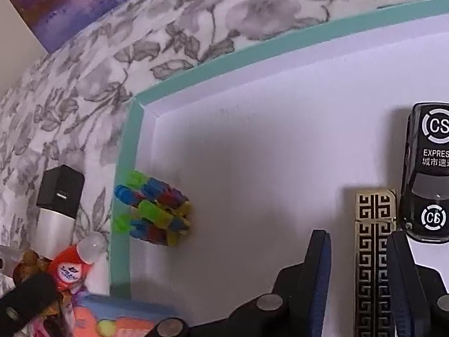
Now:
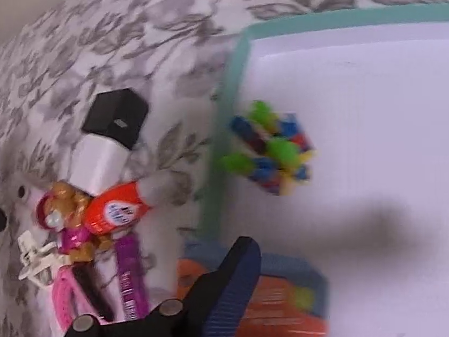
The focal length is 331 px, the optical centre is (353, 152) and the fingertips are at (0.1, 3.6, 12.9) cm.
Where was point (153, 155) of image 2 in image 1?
[90, 219]
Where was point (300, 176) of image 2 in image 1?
[179, 229]
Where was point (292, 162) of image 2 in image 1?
[159, 220]
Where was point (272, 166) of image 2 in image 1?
[141, 228]
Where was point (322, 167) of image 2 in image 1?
[201, 217]
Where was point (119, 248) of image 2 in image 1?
[74, 301]
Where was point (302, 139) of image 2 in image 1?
[170, 197]
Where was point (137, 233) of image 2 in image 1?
[85, 287]
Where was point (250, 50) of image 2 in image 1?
[143, 115]
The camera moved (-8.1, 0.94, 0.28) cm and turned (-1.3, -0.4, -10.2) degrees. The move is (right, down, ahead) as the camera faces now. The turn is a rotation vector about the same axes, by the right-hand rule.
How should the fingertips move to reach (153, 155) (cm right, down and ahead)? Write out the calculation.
Match in image 1: (90, 219)
Lens distortion: too large to triangulate
Depth ≈ 20.7 cm
Right of the camera ≈ -14.4 cm
Down from the camera ≈ 0.2 cm
Offset = (right, down, depth) - fingertips = (-14.4, 0.2, 20.7) - (0.1, 3.6, 12.9) = (-14.5, -3.4, 7.8) cm
Between the fingers? no
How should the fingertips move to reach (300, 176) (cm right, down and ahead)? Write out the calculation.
Match in image 1: (179, 229)
Lens distortion: too large to triangulate
Depth ≈ 17.0 cm
Right of the camera = (x - centre x) * depth / focal length = (300 - 353) * 17.0 / 331 = -2.7 cm
Down from the camera = (y - centre y) * depth / focal length = (176 - 152) * 17.0 / 331 = 1.2 cm
Offset = (right, down, depth) - fingertips = (-2.7, 1.2, 17.0) - (0.1, 3.6, 12.9) = (-2.8, -2.4, 4.1) cm
Between the fingers? no
